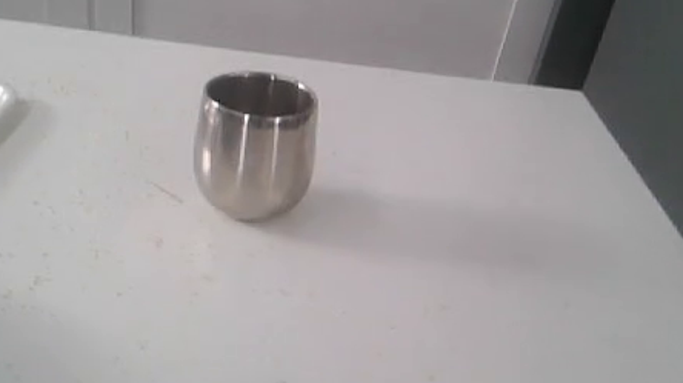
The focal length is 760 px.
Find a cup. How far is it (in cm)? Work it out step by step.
Position in the image: (265, 176)
Edge pixels: (250, 221), (260, 72)
Apparent span = √((260 − 250)² + (221 − 72)²) = 149 px
Real span ≈ 9.6 cm
Distance = focal length × real span / apparent span = 760 × 9.6 / 149 = 49.0 cm
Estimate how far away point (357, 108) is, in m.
0.631
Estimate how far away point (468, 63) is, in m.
1.102
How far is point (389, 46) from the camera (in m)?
1.099
